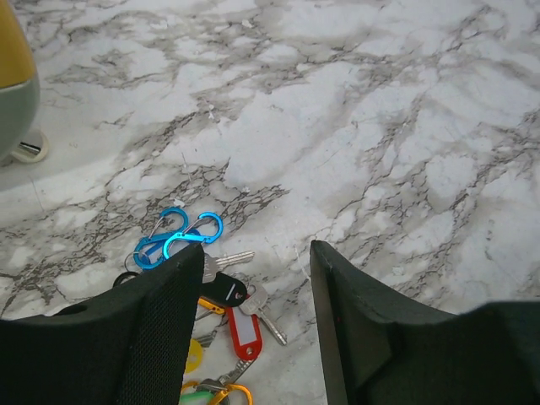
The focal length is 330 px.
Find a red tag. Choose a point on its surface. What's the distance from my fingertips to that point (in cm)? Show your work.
Where the fingertips would meet: at (257, 248), depth: about 14.9 cm
Red tag: at (245, 325), depth: about 23.9 cm
Ahead = object depth - fingertip depth = 23.9 - 14.9 = 9.0 cm
Right of the fingertips: about -1.3 cm
Down from the fingertips: about 6.7 cm
Distance = sqrt(ahead^2 + right^2 + down^2) = sqrt(9.0^2 + (-1.3)^2 + 6.7^2) = 11.3 cm
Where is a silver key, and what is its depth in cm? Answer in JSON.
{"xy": [254, 305], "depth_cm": 24.5}
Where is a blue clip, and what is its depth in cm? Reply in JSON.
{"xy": [180, 235], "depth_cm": 24.9}
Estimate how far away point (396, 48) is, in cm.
37.3
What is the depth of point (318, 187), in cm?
29.3
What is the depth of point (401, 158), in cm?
32.4
